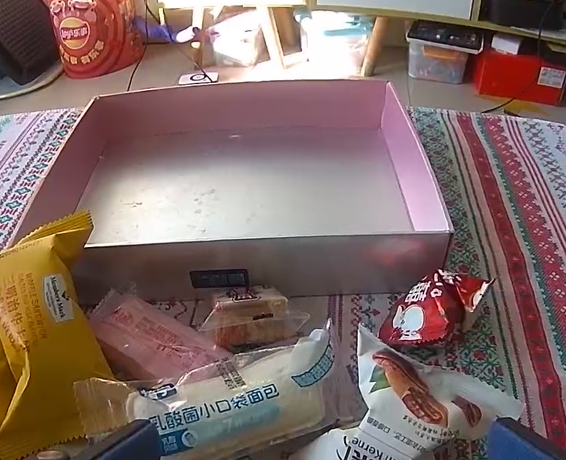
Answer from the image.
Looking through the camera, the spot at pixel <115, 81> is about 129.6 cm away.
Measured from the camera, the spot at pixel <199, 56> is 127.2 cm away.
A string stretched from the spot at pixel <115, 81> to the spot at pixel <298, 182> would measure 110.4 cm.
The spot at pixel <298, 182> appears at a camera distance of 37.2 cm.
The spot at pixel <119, 241> appears at a camera distance of 33.2 cm.
